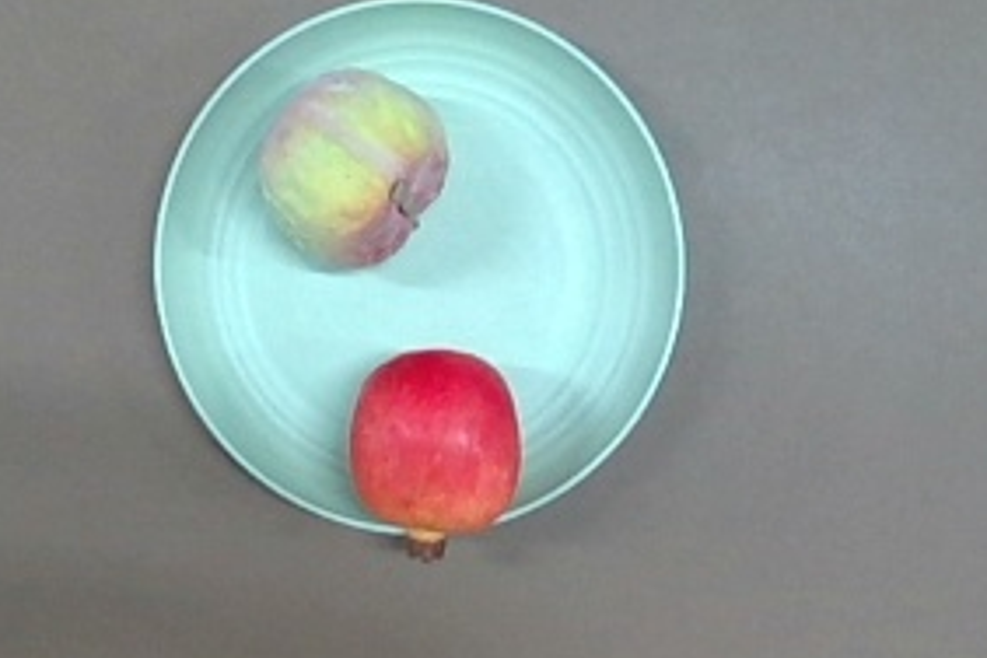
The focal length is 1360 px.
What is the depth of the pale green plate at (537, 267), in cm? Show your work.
True size ≈ 22.5 cm
Edge pixels: (160, 288), (682, 233)
Size in pixels = √((682 − 160)² + (288 − 233)²) = 525 px
Distance = focal length × true size / size in pixels = 1360 × 22.5 / 525 = 58.3 cm
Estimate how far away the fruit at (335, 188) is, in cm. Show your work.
True size ≈ 7.4 cm
Edge pixels: (298, 243), (405, 88)
Size in pixels = √((405 − 298)² + (243 − 88)²) = 188 px
Distance = focal length × true size / size in pixels = 1360 × 7.4 / 188 = 53.5 cm
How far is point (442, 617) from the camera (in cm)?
62.5
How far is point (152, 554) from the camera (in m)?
0.623
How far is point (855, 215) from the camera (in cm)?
58.9
